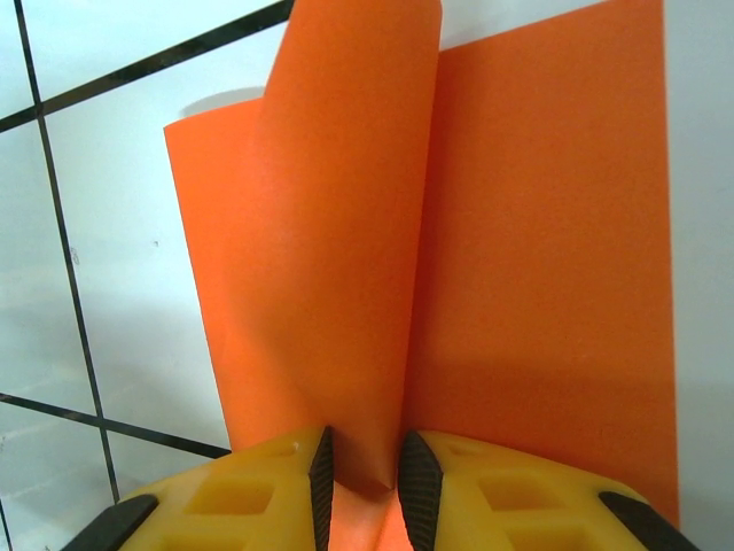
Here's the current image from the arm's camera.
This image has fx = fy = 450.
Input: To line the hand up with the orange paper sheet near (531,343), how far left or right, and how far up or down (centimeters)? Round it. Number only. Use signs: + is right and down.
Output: [+2, -3]
